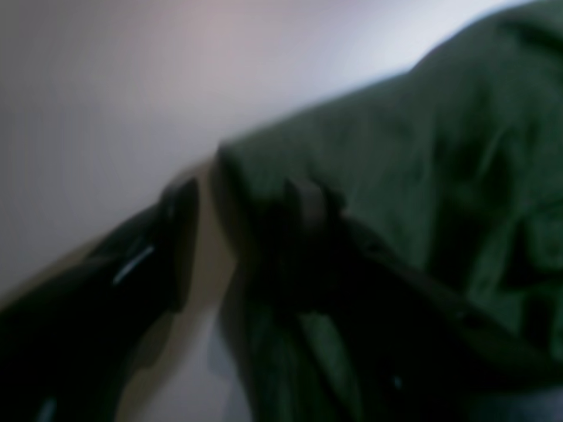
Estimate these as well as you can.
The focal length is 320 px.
1. How much is the distance from the spot at (283, 373) to the t-shirt at pixel (456, 175)?
[A] 11.8 centimetres
[B] 21.1 centimetres
A
2. From the camera's point of view, is the spot at (22, 130) more than 5 centimetres away?
[A] Yes
[B] No
A
3. How far back from the lens is the spot at (182, 129)?
[A] 12.8 centimetres
[B] 21.5 centimetres
[C] 36.1 centimetres
A
4. From the camera, how far is the t-shirt at pixel (456, 175)?
[A] 29.2 centimetres
[B] 15.7 centimetres
B
5. please estimate depth for the spot at (407, 237)
[A] 27.7 centimetres
[B] 52.3 centimetres
[C] 14.7 centimetres
[D] 7.8 centimetres
C
